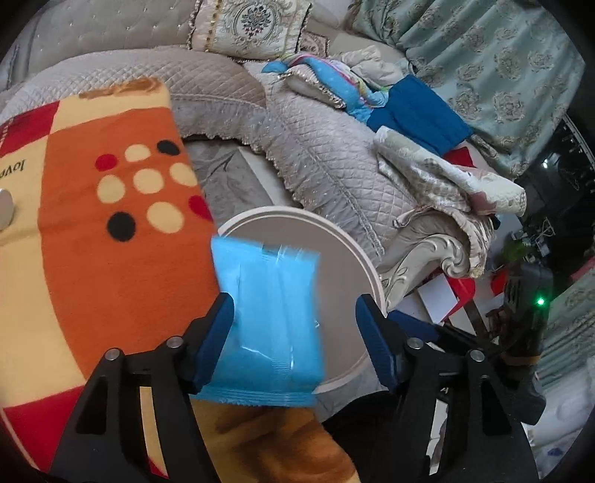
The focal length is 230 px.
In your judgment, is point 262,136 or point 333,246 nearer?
point 333,246

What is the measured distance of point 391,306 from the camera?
666 millimetres

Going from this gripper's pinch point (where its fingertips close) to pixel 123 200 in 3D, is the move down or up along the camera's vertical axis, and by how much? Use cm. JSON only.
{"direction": "up", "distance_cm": 7.3}

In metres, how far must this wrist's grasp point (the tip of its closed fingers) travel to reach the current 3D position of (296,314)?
0.02

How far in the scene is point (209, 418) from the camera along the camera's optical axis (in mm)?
107

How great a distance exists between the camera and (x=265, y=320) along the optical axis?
0.14 metres

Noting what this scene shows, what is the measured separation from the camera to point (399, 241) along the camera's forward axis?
614 millimetres

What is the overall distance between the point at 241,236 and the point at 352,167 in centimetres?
49.1

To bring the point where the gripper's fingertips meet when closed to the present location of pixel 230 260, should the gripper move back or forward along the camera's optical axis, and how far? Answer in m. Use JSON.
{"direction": "forward", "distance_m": 0.026}

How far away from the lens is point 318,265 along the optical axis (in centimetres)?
41.7

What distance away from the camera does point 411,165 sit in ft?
1.81

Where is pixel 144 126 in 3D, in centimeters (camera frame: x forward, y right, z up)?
(22.3, -19.6, 15.3)

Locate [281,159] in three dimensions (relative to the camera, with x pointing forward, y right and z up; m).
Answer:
(0.925, -0.056, 0.353)

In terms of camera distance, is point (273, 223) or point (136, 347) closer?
point (136, 347)

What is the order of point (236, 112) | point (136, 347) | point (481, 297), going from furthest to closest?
point (481, 297) > point (236, 112) > point (136, 347)

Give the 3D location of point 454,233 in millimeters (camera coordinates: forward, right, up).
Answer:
(479, 408, 23)

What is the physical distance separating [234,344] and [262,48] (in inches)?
57.29

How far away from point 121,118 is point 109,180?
13.4cm

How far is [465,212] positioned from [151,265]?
788 mm

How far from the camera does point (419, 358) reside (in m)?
0.07

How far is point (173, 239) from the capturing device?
0.551 feet

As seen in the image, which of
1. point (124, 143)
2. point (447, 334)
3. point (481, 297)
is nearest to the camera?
point (447, 334)

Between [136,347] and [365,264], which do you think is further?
[365,264]

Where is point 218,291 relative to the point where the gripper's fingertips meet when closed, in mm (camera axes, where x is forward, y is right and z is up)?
(33, -57, -2)

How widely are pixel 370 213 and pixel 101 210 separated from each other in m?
0.63

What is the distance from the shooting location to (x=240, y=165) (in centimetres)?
100.1

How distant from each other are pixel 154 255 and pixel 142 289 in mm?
29
